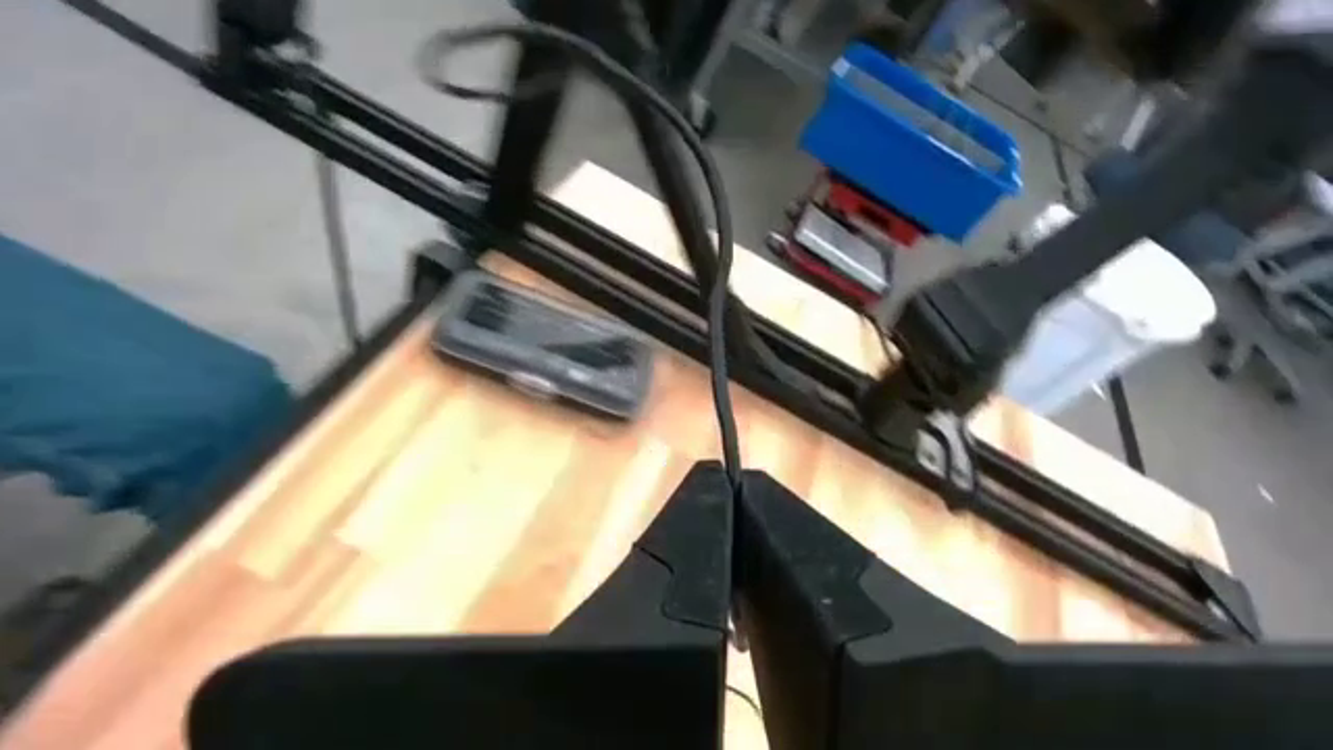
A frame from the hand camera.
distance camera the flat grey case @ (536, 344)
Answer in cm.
47.6 cm

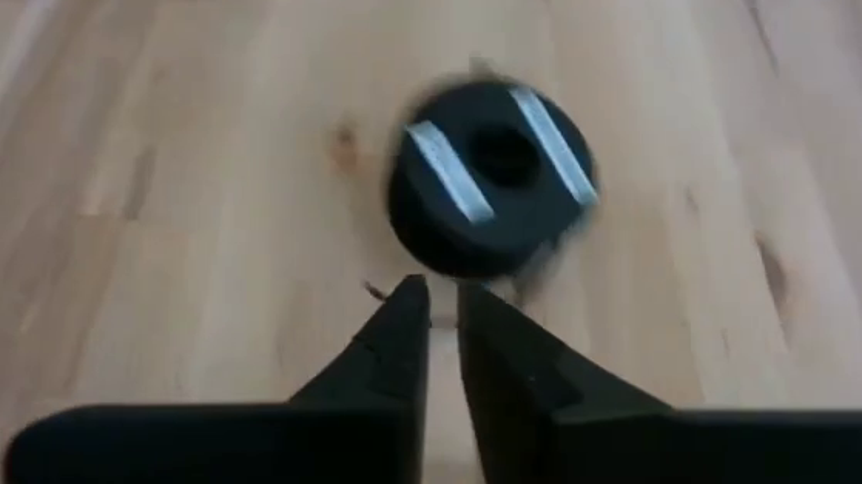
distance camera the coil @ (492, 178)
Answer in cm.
16.2 cm

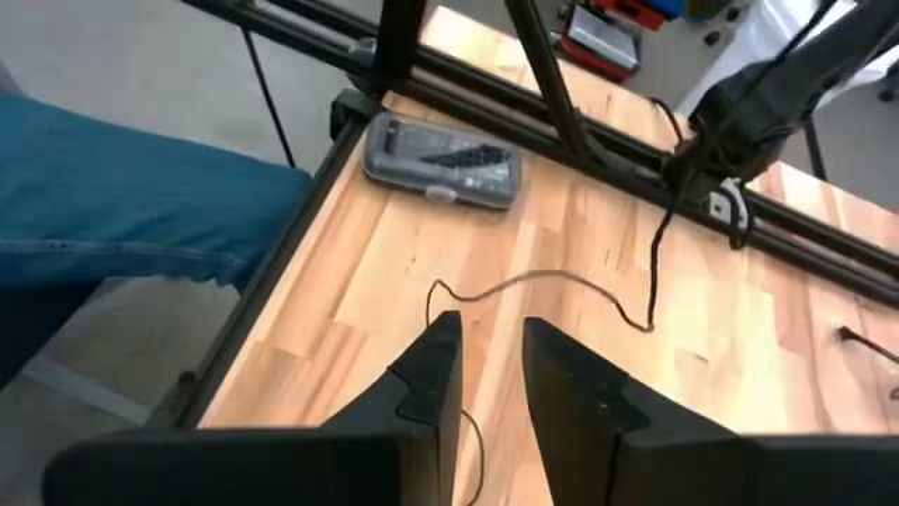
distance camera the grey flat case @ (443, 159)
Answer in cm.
44.1 cm

